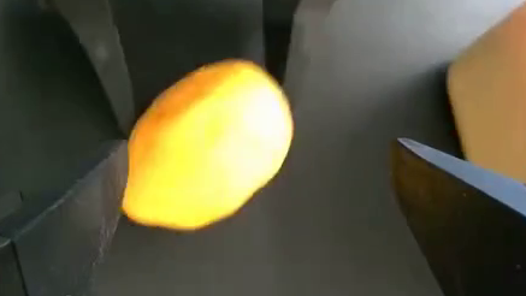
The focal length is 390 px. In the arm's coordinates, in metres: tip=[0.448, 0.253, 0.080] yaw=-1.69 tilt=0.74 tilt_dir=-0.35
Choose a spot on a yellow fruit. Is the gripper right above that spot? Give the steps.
Yellow fruit: at (211, 138)
Spot straight below the gripper: (238, 184)
Error right in the picture ≈ -0.012 m
Error up in the picture ≈ 0.015 m
Picture right, in the arm's axes = (cos(yaw), sin(yaw)) = (cos(-1.69), sin(-1.69)) = (-0.119, -0.993)
Picture up, in the arm's axes = (-sin(yaw), cos(yaw)) = (0.993, -0.119)
Move = error right × picture right + error up × picture up = -0.012 × (-0.119, -0.993) + 0.015 × (0.993, -0.119) = (0.016, 0.010) m
Goal = tip + move = (0.448, 0.253) + (0.016, 0.010) = (0.464, 0.263) m
Length of the move = √(0.016² + 0.010²) = 0.019 m
Lined up (within 0.02 m)? 0.019 < 0.02, so yes
